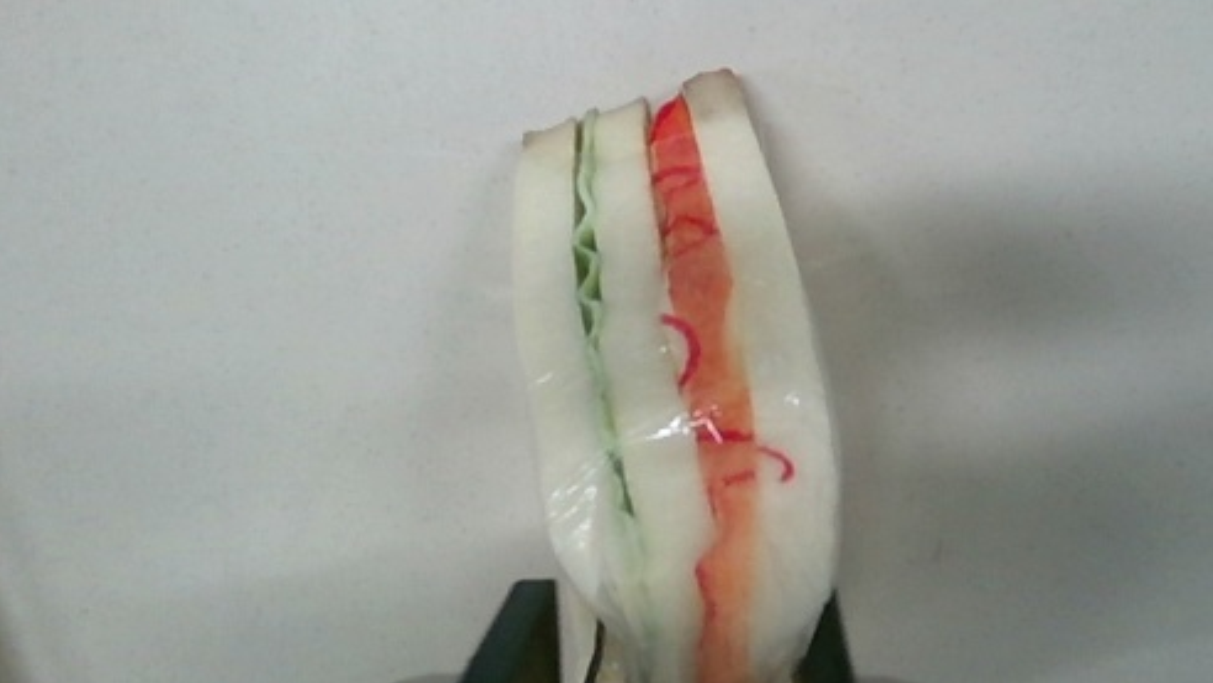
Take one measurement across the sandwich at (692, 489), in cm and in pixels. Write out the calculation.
Actual span ≈ 4.3 cm
Edge pixels: (544, 505), (836, 475)
Apparent span = √((836 - 544)² + (505 - 475)²) = 294 px
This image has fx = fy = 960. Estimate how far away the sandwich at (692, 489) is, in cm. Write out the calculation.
Distance = focal length × actual span / apparent span = 960 × 4.3 / 294 = 14.0 cm
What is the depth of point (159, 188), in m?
0.205
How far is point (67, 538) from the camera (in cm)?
22.5
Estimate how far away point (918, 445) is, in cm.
21.5
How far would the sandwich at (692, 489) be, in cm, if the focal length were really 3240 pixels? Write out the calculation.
Distance = focal length × actual span / apparent span = 3240 × 4.3 / 294 = 47.4 cm
